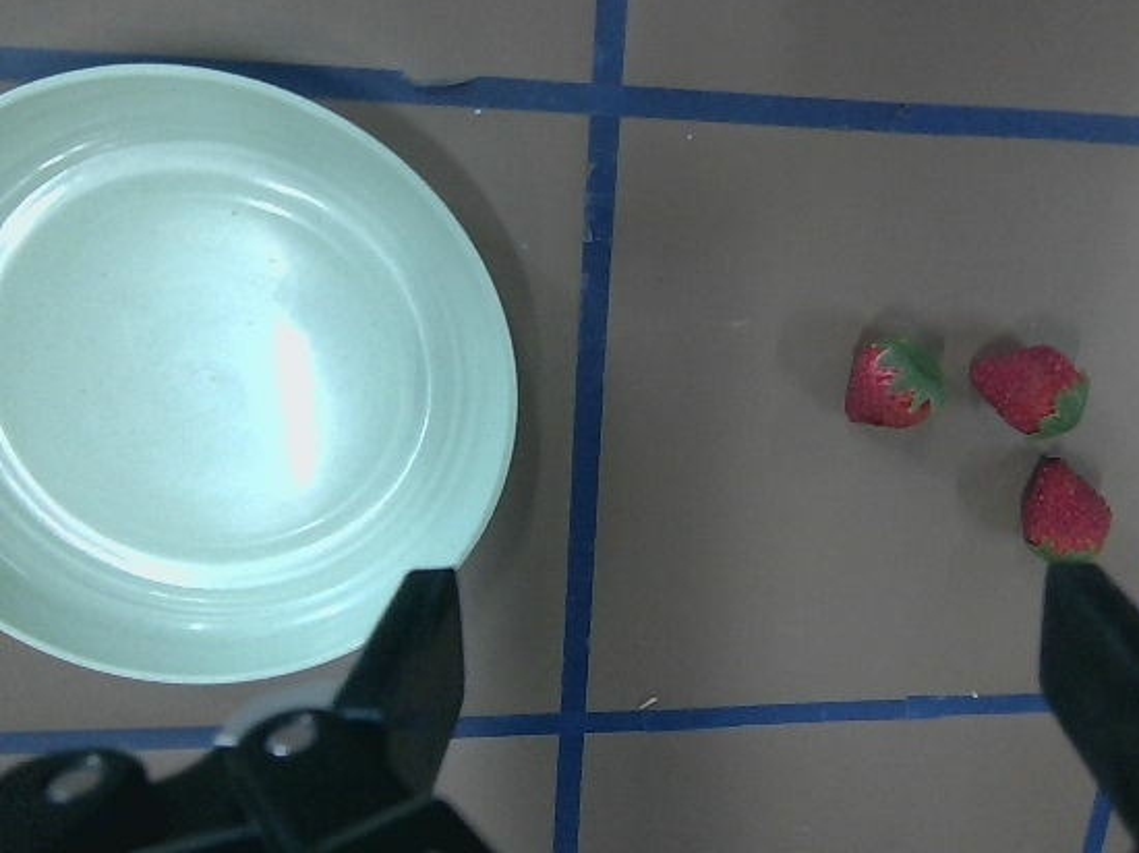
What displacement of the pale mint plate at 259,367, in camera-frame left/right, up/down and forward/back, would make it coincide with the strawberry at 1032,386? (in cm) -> 25.7 to the right; 0.7 down; 2.0 forward
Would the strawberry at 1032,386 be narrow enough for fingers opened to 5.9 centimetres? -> Yes.
